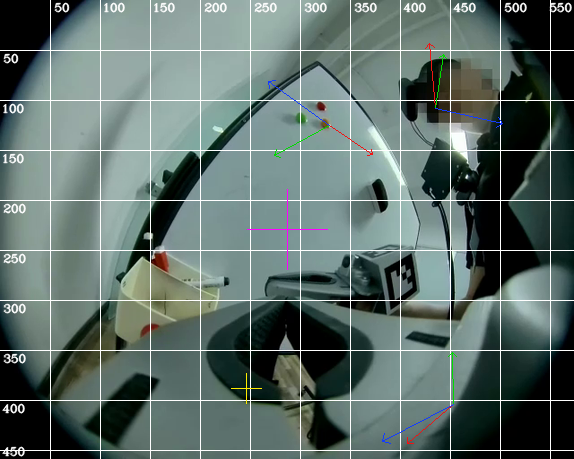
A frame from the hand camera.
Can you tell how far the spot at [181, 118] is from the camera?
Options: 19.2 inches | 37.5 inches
19.2 inches
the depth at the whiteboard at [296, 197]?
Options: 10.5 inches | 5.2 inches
10.5 inches
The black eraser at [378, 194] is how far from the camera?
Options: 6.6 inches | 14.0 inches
14.0 inches
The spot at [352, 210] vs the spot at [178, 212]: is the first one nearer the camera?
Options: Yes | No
No
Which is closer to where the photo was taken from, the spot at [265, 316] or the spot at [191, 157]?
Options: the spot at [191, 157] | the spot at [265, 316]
the spot at [265, 316]
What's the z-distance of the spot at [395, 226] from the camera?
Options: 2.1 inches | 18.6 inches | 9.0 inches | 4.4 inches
18.6 inches
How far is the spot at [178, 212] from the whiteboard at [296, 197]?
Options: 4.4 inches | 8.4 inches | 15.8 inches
8.4 inches
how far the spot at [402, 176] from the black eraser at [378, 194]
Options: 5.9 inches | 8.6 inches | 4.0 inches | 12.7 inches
12.7 inches
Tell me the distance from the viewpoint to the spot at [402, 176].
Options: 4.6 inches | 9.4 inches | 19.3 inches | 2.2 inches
19.3 inches
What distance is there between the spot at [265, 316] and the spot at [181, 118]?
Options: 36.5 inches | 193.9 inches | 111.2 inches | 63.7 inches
36.5 inches
